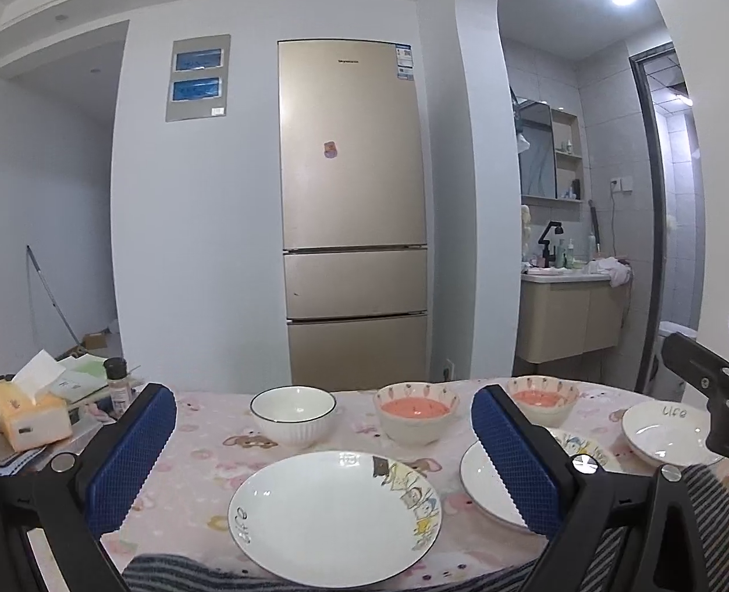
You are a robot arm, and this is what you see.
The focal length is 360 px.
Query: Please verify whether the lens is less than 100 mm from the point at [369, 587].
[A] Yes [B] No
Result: B
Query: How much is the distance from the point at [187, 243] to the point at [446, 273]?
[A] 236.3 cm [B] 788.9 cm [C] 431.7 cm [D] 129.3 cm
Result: D
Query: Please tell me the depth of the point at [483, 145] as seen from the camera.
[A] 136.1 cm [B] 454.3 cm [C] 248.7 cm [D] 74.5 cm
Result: A
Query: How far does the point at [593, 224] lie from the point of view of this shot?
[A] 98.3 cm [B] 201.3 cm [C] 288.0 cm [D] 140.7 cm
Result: B
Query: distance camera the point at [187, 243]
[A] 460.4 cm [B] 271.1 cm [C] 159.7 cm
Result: C
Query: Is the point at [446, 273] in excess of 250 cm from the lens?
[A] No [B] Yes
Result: A
